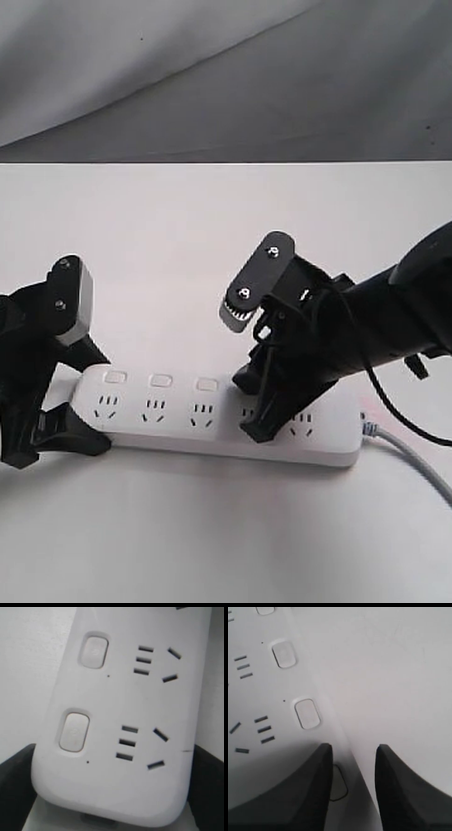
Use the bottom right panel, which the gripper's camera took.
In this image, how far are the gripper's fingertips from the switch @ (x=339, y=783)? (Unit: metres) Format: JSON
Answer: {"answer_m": 0.009}
